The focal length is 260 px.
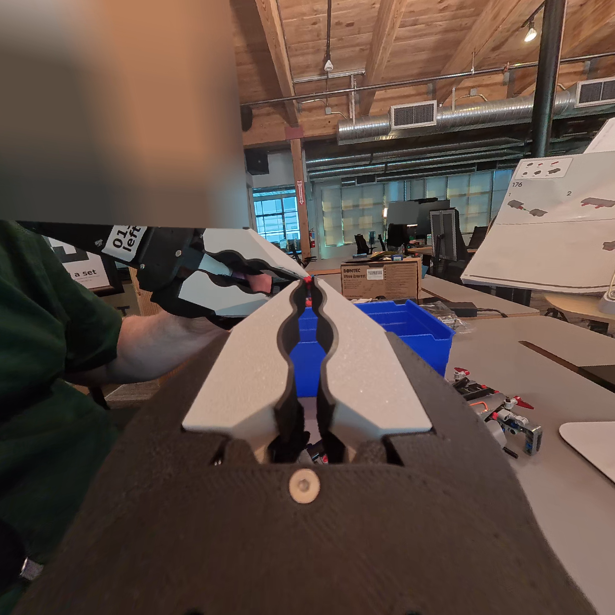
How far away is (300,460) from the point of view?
0.260 meters

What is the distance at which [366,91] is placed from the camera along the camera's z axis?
13.098ft

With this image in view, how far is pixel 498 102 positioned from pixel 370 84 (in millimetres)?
2042

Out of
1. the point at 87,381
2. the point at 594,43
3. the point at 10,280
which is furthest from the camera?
the point at 594,43

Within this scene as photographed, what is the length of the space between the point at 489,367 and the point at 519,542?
20.25 inches

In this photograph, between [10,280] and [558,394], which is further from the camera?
[558,394]

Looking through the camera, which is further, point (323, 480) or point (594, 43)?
point (594, 43)

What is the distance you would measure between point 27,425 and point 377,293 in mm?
919

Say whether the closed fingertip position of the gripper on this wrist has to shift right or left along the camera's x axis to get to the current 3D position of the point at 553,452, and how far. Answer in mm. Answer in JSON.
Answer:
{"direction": "right", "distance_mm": 272}

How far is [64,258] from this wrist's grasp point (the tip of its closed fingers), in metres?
0.729

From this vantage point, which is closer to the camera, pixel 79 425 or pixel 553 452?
pixel 79 425

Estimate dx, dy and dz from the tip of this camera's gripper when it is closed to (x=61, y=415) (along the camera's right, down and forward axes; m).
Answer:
(-0.246, 0.123, 0.106)

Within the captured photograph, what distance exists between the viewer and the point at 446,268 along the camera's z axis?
2758 millimetres

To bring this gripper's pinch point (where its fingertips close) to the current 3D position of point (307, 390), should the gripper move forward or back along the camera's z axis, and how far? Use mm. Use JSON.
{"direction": "forward", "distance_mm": 268}

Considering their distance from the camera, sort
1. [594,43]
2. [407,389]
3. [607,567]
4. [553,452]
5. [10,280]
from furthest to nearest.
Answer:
[594,43]
[553,452]
[10,280]
[607,567]
[407,389]

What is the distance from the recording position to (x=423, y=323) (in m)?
0.486

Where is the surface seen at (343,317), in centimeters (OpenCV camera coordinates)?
(1.4, 0.4, 10.2)

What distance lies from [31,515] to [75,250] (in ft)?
1.982

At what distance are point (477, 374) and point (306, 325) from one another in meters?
0.337

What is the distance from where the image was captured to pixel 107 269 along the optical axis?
0.644m

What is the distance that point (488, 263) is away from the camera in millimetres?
361

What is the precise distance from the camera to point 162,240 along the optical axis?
21.8 cm

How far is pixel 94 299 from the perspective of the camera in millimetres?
349

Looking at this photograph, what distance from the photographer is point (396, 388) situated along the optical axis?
7.4cm

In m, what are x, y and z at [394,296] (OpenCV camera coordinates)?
(0.320, -0.039, 0.948)

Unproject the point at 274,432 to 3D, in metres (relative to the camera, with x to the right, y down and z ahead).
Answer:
(-0.009, 0.035, 0.072)

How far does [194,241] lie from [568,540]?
0.382 metres
